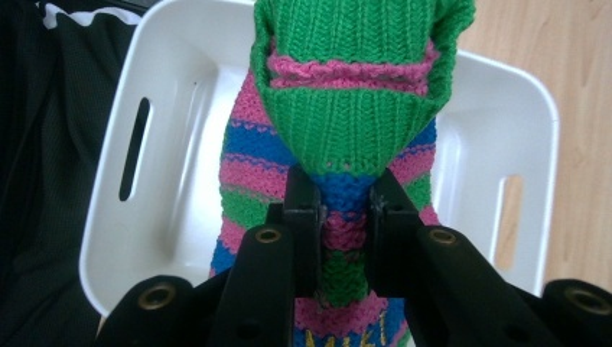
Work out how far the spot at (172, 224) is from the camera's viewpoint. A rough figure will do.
26 centimeters

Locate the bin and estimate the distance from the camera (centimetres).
(123, 94), 18 centimeters

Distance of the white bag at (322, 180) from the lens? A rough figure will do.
I don't see the white bag anywhere in the frame.

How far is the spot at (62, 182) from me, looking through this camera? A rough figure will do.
28 centimeters

